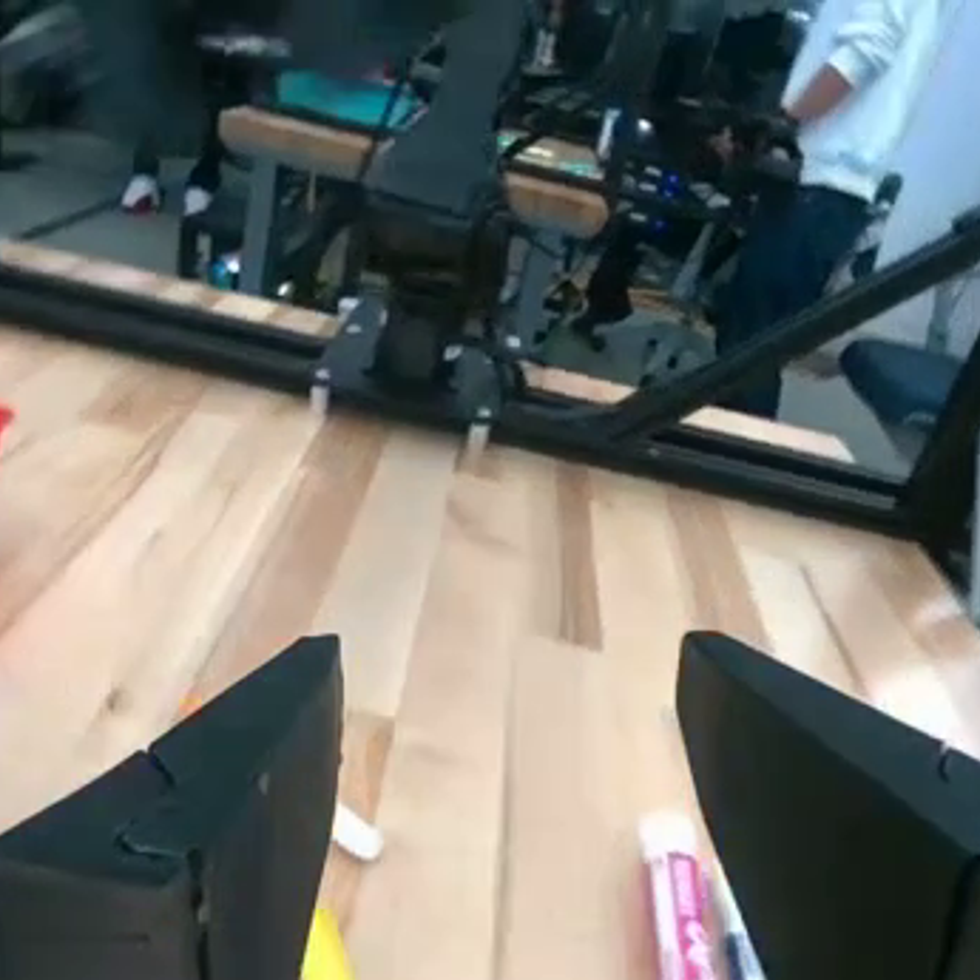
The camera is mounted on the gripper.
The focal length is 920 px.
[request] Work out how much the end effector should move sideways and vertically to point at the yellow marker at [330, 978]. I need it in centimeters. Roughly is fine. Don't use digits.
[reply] left: four centimetres; down: fourteen centimetres
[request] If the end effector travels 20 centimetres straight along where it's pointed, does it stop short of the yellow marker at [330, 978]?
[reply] no
